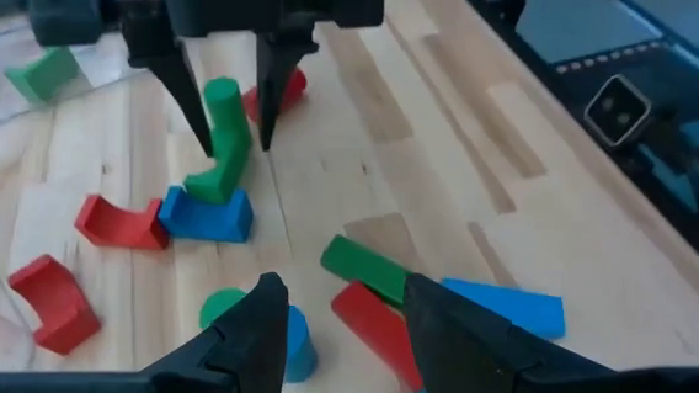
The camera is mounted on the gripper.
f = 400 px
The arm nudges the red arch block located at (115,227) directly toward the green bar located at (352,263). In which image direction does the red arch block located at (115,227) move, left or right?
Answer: right
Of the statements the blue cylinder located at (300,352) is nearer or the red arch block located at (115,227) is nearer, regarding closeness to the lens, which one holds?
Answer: the blue cylinder is nearer
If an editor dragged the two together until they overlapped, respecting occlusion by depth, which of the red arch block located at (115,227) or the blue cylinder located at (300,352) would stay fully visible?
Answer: the blue cylinder
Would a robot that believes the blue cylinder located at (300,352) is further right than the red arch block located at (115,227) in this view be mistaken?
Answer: no
